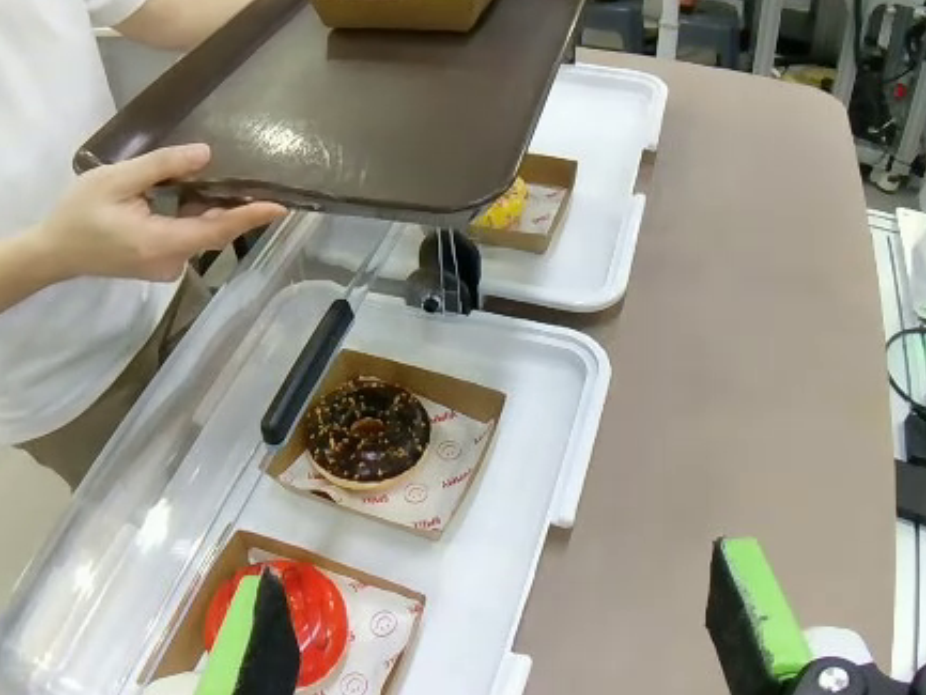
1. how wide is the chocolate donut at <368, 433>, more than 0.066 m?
yes
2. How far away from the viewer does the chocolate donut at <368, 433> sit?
0.562 m
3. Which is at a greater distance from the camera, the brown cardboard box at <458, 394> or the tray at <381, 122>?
the brown cardboard box
